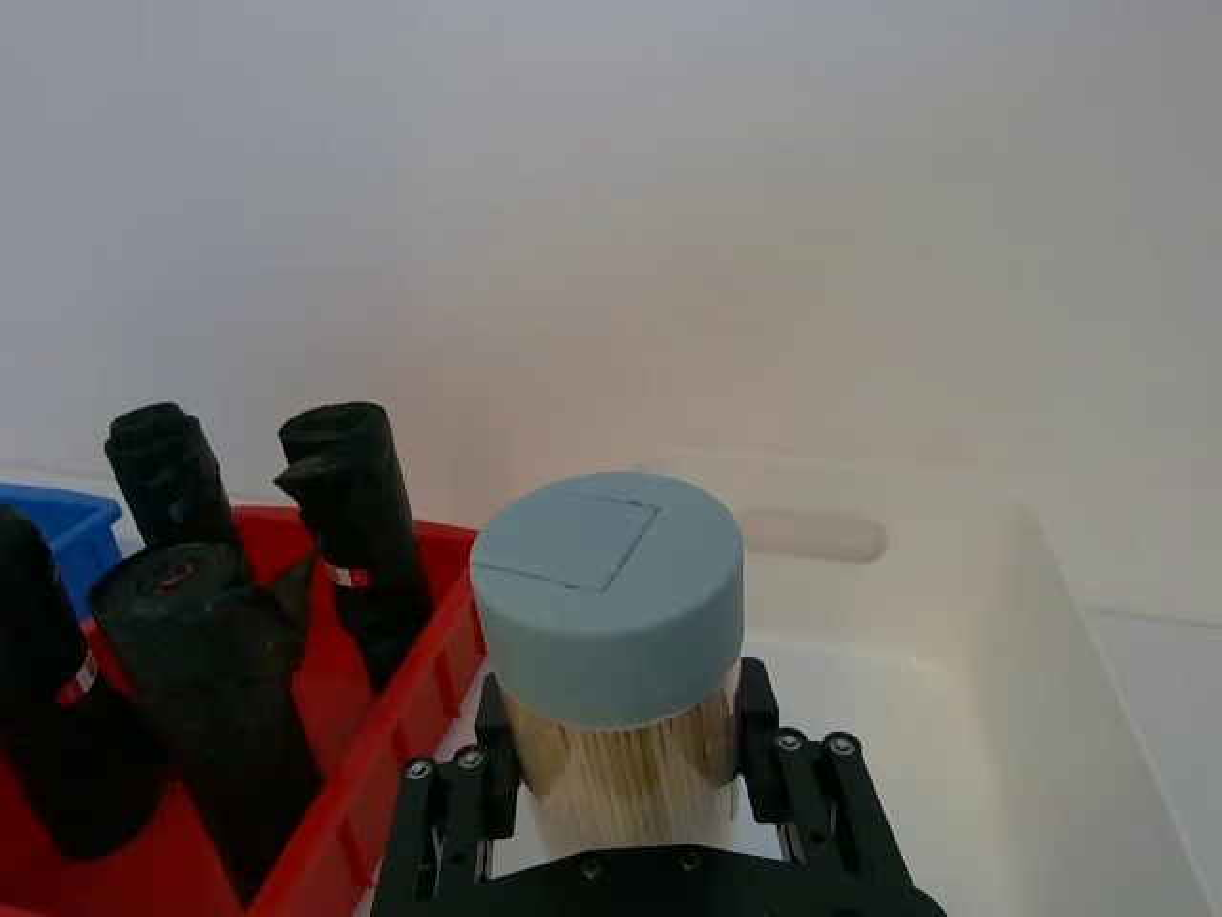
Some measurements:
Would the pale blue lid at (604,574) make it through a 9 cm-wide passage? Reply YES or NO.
YES
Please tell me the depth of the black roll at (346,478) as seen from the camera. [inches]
12.7 in
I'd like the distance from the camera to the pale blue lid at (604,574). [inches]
4.8 in
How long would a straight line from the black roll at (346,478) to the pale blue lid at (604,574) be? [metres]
0.232 m
